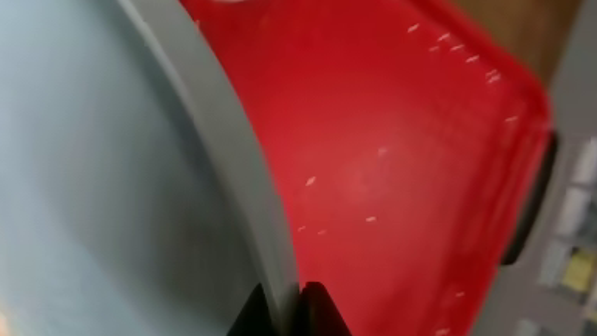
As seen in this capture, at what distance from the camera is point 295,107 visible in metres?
0.34

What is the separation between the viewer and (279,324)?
0.08 meters

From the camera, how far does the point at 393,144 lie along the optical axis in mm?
408

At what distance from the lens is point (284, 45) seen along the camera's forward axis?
32.7 cm

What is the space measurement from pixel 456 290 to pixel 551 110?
20.6 cm

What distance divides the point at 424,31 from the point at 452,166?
0.428 ft

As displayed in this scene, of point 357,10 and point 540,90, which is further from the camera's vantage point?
point 540,90

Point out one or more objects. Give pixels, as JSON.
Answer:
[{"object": "pale blue plate", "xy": [62, 143]}]

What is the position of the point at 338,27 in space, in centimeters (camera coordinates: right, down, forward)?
(2.8, -9.9, 34.7)

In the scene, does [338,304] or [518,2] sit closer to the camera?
[338,304]

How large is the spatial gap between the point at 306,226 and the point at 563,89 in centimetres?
32.1

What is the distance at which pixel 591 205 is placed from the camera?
472 mm

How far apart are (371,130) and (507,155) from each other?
0.624 ft

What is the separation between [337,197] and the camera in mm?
388

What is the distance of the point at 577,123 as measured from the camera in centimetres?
49.2

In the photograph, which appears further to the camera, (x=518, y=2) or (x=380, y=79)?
(x=518, y=2)

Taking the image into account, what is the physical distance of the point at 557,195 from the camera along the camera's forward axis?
49.2 centimetres

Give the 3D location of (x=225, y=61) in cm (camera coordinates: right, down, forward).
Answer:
(-4.5, -6.6, 30.5)
